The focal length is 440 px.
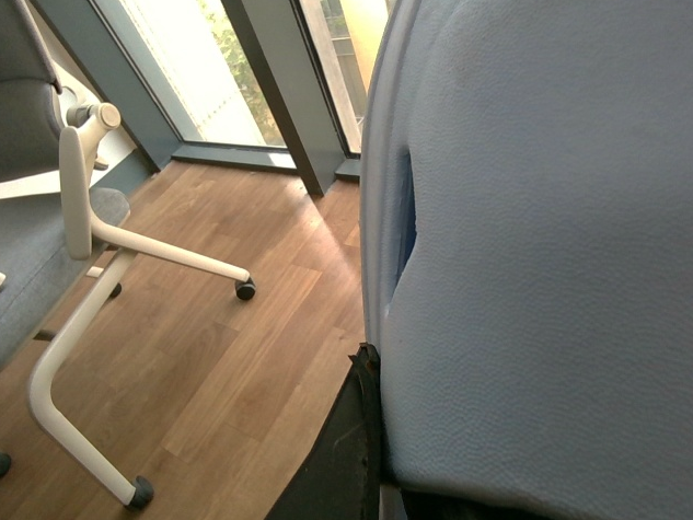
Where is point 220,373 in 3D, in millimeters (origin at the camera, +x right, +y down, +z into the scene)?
(-262, 237, 903)

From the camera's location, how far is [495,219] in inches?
2.53

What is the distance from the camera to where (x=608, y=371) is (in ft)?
0.189

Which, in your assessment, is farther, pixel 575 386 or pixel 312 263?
pixel 312 263

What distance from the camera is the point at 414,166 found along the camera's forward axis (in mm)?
78

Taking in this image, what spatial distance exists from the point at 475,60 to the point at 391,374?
0.176ft

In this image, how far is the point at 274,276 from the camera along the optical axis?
3.465ft

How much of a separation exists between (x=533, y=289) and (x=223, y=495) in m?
0.797

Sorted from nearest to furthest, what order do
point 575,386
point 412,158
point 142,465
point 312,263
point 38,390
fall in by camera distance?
1. point 575,386
2. point 412,158
3. point 38,390
4. point 142,465
5. point 312,263

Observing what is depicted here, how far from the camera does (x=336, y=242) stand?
107.3cm

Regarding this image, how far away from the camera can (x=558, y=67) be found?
64 mm

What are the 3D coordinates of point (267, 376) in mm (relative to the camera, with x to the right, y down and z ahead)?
(-156, 229, 859)

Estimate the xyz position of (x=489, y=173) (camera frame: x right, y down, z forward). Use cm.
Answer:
(2.2, -1.3, 6.6)

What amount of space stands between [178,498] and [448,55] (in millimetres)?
858

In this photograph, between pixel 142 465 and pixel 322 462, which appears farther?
pixel 142 465

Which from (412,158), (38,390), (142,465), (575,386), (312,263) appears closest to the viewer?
(575,386)

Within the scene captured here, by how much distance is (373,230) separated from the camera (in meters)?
0.094

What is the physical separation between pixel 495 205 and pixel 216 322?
101.0 centimetres

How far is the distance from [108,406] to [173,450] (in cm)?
23.2

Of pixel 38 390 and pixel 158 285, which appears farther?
pixel 158 285

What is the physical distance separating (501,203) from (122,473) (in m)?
0.963

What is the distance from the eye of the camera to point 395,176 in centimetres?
8.5

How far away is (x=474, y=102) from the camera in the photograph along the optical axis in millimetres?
69
